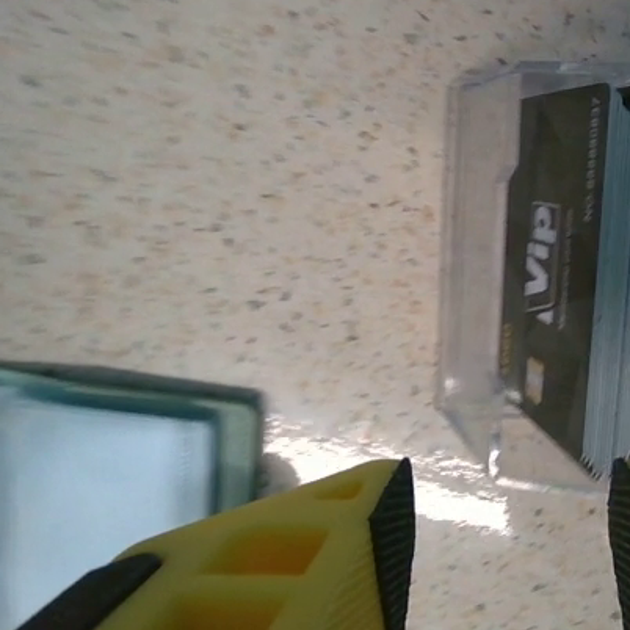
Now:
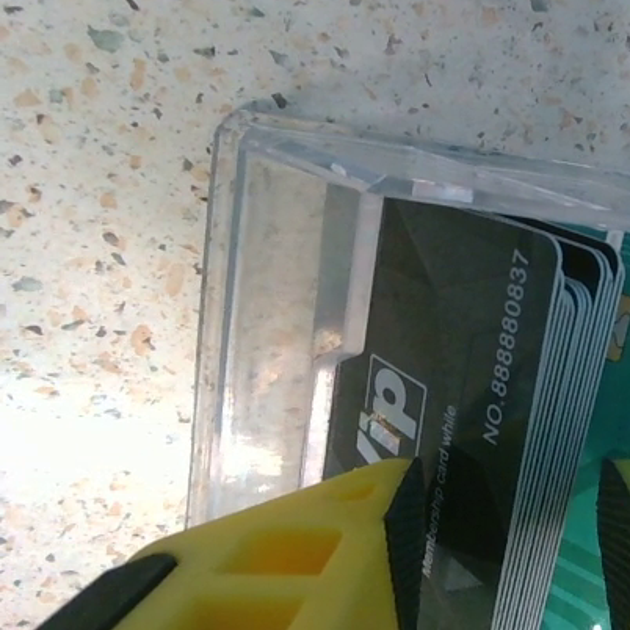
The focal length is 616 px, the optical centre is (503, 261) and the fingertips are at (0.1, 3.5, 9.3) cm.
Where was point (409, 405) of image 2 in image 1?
[552, 221]
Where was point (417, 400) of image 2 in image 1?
[555, 216]
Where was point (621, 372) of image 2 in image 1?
out of view
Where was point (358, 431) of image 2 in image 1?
[526, 256]
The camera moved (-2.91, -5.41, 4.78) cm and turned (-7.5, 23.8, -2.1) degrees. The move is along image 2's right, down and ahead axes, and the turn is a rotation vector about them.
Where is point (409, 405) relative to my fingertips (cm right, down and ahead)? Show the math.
In image 1: (552, 221)
Lens distortion: small
Corrected for the turn = (552, 221) rotated by (7.5, -23.8, 2.1) degrees = (289, 130)
Parallax in y = 130 - 405 = -275 px
Pixels from centre = 130 - 261 = -131 px
Depth = (focal length * move down - pixels from centre * move ahead) / parallax = (616 * (-5.41) - (-131) * 4.78) / (-275) = (-3332.56 - (-626.18)) / (-275) = -2706.38 / (-275) = 9.8 cm
Right of the camera = (x - centre x) * depth / focal length = (409 - 503) * 9.8 / 616 = -1.5 cm
Down from the camera = (y - centre y) * depth / focal length = (405 - 261) * 9.8 / 616 = 2.3 cm
From the fingertips = (right, down, depth) - fingertips = (-1.5, 2.3, 9.8) - (0.1, 3.5, 9.3) = (-1.6, -1.2, 0.5) cm
Would closing now pinch that exact spot? maybe
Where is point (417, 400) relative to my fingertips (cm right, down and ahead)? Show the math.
In image 1: (555, 216)
Lens distortion: small
Corrected for the turn = (555, 216) rotated by (7.5, -23.8, 2.1) degrees = (293, 125)
Parallax in y = 125 - 400 = -275 px
Pixels from centre = 125 - 261 = -136 px
Depth = (focal length * move down - pixels from centre * move ahead) / parallax = (616 * (-5.41) - (-136) * 4.78) / (-275) = (-3332.56 - (-650.08)) / (-275) = -2682.48 / (-275) = 9.8 cm
Right of the camera = (x - centre x) * depth / focal length = (417 - 503) * 9.8 / 616 = -1.4 cm
Down from the camera = (y - centre y) * depth / focal length = (400 - 261) * 9.8 / 616 = 2.2 cm
From the fingertips = (right, down, depth) - fingertips = (-1.4, 2.2, 9.8) - (0.1, 3.5, 9.3) = (-1.5, -1.3, 0.5) cm
Would closing now pinch that exact spot? maybe
